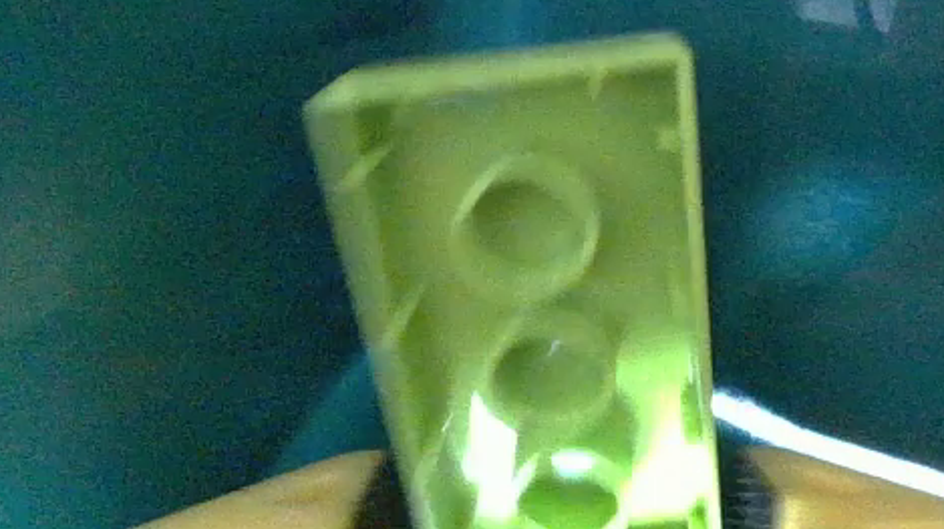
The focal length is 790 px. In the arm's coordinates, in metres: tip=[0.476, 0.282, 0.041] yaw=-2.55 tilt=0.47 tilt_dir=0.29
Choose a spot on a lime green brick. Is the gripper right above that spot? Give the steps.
Lime green brick: at (532, 348)
Spot straight below the gripper: (567, 485)
Error right in the image: about -0.002 m
Error up in the image: about 0.019 m
Image right, in the arm's axes = (cos(yaw), sin(yaw)) = (cos(-2.55), sin(-2.55)) = (-0.830, -0.558)
Image up, in the arm's axes = (-sin(yaw), cos(yaw)) = (0.558, -0.830)
Move = error right * image right + error up * image up = -0.002 * (-0.830, -0.558) + 0.019 * (0.558, -0.830) = (0.012, -0.015) m
New position = tip + move = (0.476, 0.282) + (0.012, -0.015) = (0.488, 0.267) m
Length of the move = sqrt(0.012^2 + (-0.015)^2) = 0.019 m
Lined up (within 0.02 m)? 0.019 < 0.02, so yes
